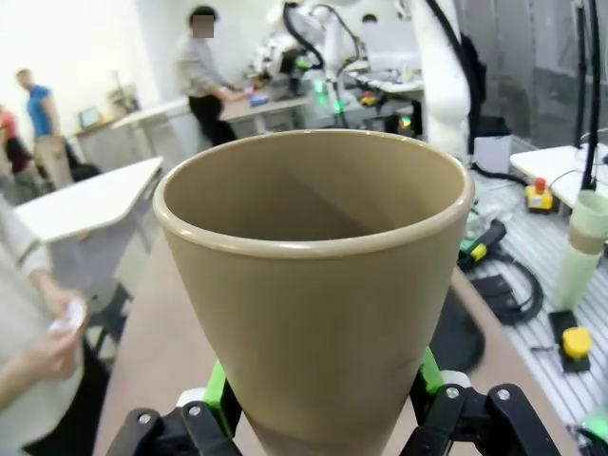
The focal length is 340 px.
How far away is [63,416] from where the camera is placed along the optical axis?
45.9cm

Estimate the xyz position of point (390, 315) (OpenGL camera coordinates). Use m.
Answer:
(0.017, -0.017, -0.067)

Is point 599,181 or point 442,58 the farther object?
point 599,181

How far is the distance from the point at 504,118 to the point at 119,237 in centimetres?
425.5

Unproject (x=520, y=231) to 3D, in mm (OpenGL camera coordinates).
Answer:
(586, 6, -818)

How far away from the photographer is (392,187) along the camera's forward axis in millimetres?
115

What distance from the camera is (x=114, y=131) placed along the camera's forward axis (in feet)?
11.48

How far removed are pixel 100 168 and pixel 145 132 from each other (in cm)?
89.4

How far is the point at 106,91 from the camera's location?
3.47 metres

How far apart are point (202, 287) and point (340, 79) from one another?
2199 mm

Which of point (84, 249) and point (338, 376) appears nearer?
point (338, 376)

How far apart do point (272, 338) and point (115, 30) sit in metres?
4.35

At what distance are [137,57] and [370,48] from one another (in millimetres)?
2362

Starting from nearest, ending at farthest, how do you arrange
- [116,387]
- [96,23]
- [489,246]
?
1. [116,387]
2. [489,246]
3. [96,23]

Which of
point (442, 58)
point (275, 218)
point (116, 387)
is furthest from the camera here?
point (442, 58)

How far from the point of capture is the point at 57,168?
98.68 inches

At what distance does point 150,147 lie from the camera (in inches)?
138.70

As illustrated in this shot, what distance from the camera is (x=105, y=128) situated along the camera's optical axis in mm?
3459

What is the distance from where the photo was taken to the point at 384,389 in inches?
3.33

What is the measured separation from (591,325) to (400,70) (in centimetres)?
206.7

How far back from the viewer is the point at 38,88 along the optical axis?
87.77 inches

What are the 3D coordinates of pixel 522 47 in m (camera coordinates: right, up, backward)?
(2.269, 1.930, -2.720)

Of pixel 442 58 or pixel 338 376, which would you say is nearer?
pixel 338 376
